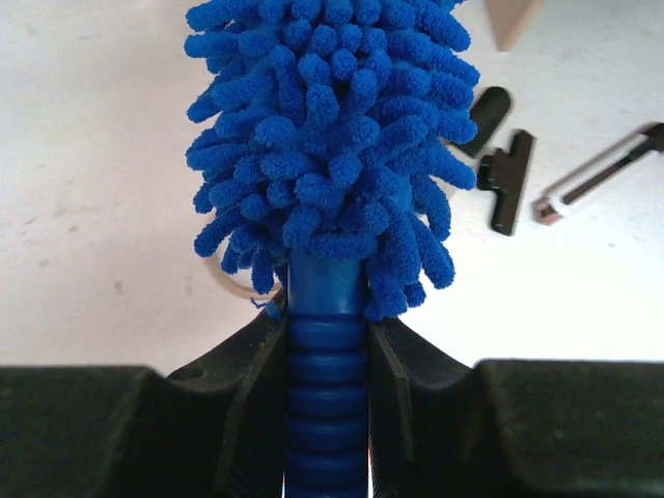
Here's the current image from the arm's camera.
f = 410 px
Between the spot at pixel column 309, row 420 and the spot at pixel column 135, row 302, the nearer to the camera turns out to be the spot at pixel column 309, row 420.
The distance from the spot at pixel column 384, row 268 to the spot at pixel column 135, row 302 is 27.4 cm.
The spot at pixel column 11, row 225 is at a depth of 33.0 cm.
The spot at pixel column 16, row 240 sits 32.8 cm from the camera.
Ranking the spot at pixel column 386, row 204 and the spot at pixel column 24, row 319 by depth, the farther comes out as the spot at pixel column 24, row 319.
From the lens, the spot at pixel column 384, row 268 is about 11.3 cm away.
